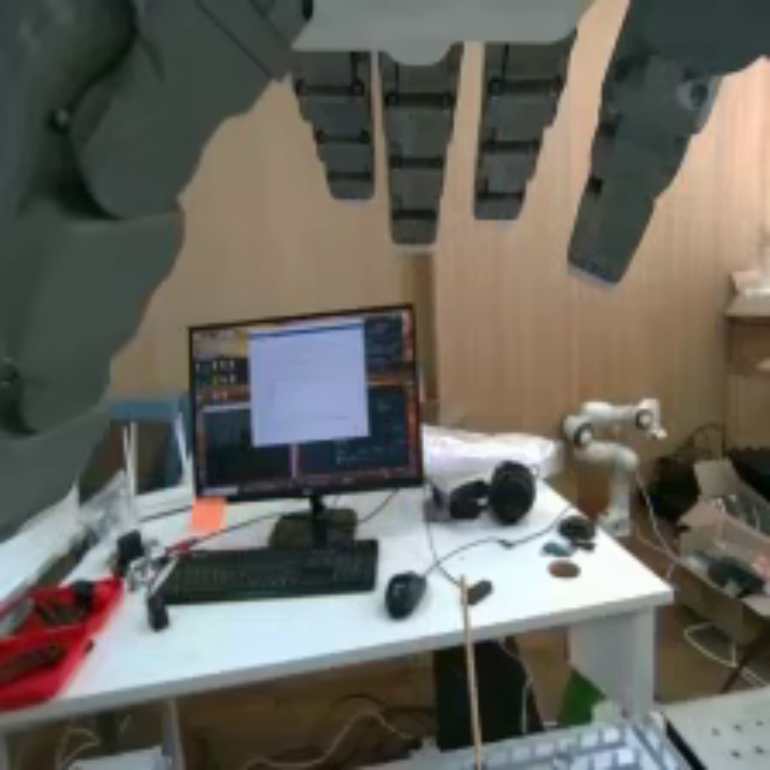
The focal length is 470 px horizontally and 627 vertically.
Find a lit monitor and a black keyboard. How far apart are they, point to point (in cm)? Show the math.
Lit monitor: at (225, 455), depth ≈ 109.5 cm
Black keyboard: at (266, 575), depth ≈ 93.9 cm
Offset across the image ≈ 21.3 cm
Depth offset = 109.5 - 93.9 = 15.6 cm
Distance = sqrt(offset across the image^2 + depth offset^2) = sqrt(21.3^2 + 15.6^2) = 26.4 cm
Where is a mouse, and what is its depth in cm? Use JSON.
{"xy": [403, 596], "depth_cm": 81.1}
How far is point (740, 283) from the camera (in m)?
2.88
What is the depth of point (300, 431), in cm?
109.3
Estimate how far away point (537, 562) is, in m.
0.93
